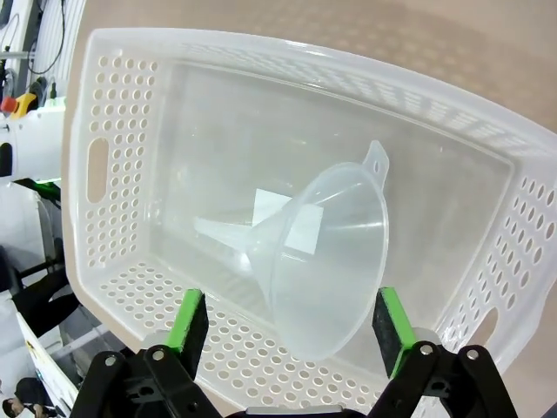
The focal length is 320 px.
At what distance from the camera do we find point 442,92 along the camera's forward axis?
0.310ft

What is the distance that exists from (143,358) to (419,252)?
0.163 meters

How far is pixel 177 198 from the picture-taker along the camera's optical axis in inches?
10.19

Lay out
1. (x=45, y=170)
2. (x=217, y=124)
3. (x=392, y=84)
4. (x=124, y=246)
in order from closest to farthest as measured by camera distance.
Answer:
(x=392, y=84) < (x=217, y=124) < (x=124, y=246) < (x=45, y=170)

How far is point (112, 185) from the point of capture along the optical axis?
0.232 metres

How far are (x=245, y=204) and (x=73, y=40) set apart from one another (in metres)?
0.601

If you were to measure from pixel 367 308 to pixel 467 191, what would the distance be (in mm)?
96

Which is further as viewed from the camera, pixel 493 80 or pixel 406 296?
pixel 406 296

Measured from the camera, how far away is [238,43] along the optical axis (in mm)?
122

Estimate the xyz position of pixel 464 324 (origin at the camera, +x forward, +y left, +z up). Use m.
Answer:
(0.153, -0.107, -0.064)

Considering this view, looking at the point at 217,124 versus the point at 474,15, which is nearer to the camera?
the point at 474,15

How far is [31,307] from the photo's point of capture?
5.283 feet

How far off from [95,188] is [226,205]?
0.109 meters

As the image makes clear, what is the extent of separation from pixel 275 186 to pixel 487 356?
16.6 cm

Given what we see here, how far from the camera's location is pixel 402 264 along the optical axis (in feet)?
0.620

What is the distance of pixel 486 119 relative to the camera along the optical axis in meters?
0.093

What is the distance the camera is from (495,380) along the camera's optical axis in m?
0.069

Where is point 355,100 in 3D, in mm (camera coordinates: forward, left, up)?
(177, -45, 68)

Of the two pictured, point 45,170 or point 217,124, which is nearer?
point 217,124

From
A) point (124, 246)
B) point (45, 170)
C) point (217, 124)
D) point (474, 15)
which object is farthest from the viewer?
point (45, 170)

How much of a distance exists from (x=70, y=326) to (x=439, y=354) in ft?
11.919

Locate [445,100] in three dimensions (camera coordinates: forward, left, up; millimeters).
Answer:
(97, -59, 40)

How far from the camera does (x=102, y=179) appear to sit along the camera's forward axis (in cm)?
22.2
